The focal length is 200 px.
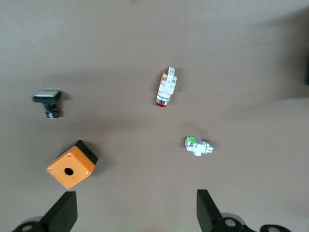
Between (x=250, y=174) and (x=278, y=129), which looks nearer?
(x=278, y=129)

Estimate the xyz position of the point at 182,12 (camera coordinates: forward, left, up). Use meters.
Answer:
(0.396, -0.053, 0.201)

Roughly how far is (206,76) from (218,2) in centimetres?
14.0

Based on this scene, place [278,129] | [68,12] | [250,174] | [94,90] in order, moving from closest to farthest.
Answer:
[68,12] < [94,90] < [278,129] < [250,174]

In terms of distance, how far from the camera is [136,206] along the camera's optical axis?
0.575m

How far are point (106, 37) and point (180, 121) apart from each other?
0.801 ft

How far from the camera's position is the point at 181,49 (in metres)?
0.421

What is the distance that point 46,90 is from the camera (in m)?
0.455

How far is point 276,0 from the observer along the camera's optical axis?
0.387 m

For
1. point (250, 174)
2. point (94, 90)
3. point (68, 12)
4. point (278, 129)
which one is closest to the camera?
point (68, 12)

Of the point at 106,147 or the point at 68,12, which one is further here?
the point at 106,147

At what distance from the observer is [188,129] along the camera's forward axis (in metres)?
0.487

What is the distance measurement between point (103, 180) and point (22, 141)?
0.226 meters

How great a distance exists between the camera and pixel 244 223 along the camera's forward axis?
1.946 ft

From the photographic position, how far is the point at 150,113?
47.3 cm

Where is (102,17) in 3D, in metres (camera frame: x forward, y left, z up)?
(0.400, 0.102, 0.195)

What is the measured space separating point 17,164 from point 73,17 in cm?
40.5

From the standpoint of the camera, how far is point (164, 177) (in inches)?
21.15

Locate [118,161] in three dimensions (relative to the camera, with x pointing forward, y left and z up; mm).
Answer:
(521, 93, -116)

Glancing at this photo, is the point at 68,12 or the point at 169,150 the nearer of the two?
the point at 68,12

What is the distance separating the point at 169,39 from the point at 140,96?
135mm

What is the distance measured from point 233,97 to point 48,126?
0.441 m

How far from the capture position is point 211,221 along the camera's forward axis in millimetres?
114
